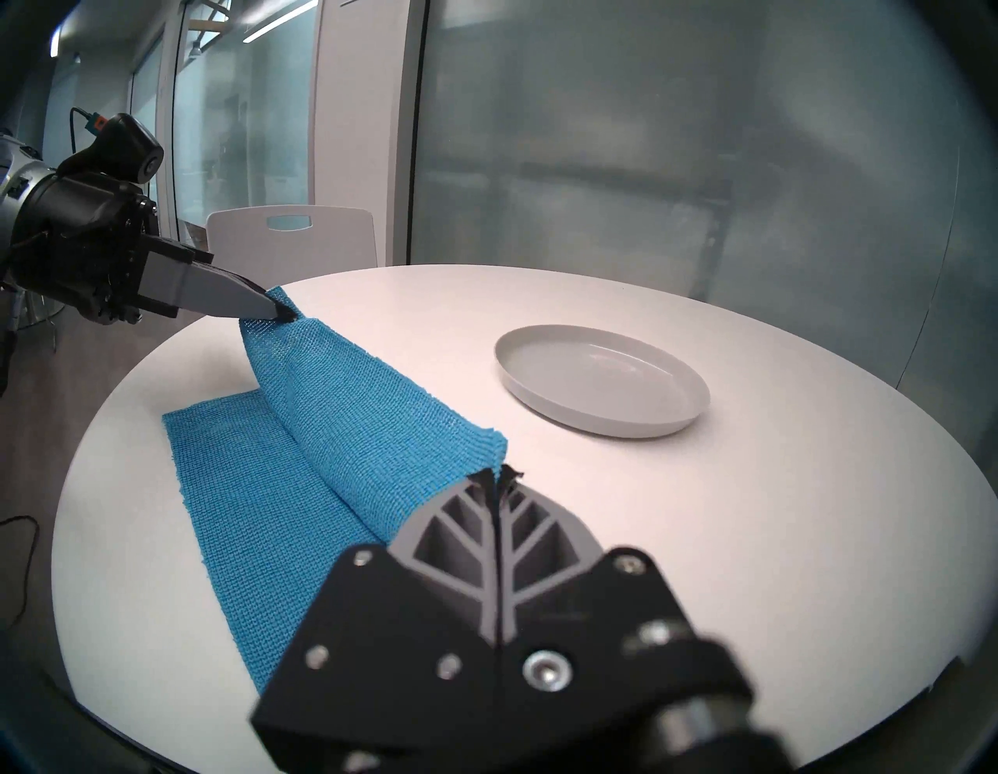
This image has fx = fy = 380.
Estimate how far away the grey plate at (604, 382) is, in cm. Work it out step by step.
True span: about 17.6 cm
Opposite edges: (495, 353), (704, 409)
Span in pixels = sqrt((704 - 495)^2 + (409 - 353)^2) = 216 px
Distance = focal length * true span / span in pixels = 380 * 17.6 / 216 = 31.0 cm
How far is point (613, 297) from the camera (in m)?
0.65
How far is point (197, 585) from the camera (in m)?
0.13
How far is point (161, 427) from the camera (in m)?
0.21
